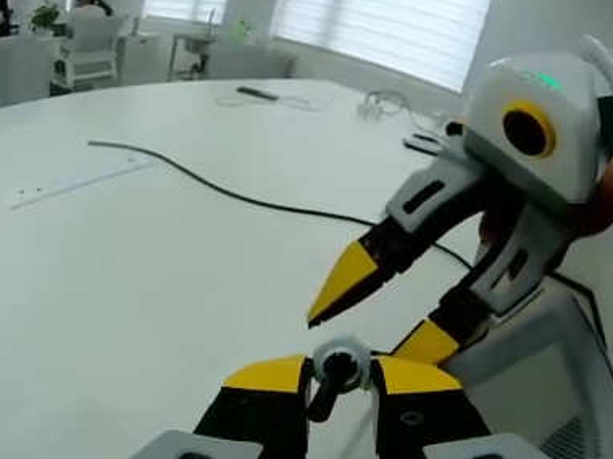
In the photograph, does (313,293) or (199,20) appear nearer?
(313,293)

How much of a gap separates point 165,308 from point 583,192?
0.37 metres

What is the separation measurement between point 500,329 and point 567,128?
25.7 centimetres

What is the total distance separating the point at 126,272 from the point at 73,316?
92 millimetres

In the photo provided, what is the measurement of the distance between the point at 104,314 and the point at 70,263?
0.10 metres

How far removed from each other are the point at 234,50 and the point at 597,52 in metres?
1.80

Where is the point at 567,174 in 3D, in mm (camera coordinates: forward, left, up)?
(116, -113, 22)

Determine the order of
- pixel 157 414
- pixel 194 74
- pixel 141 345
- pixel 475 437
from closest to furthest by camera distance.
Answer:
pixel 475 437 → pixel 157 414 → pixel 141 345 → pixel 194 74

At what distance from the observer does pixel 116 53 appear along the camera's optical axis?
2695 mm

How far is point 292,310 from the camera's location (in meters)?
0.39

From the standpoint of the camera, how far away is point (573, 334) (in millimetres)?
211

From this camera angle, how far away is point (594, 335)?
192 millimetres

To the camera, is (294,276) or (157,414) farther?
(294,276)

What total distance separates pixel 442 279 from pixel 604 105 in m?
0.43

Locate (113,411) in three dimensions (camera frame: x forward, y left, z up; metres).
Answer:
(0.228, 0.167, -0.157)

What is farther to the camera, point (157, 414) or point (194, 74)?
point (194, 74)

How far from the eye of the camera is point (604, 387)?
0.15 m

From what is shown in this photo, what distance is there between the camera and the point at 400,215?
0.18m

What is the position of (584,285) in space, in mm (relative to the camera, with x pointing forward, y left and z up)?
(1982, -2137, -493)

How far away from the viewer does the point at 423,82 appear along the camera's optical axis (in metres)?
2.28

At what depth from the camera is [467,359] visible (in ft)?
1.05

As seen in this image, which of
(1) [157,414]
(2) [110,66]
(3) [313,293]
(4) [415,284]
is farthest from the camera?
(2) [110,66]

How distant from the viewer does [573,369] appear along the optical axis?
0.636 feet
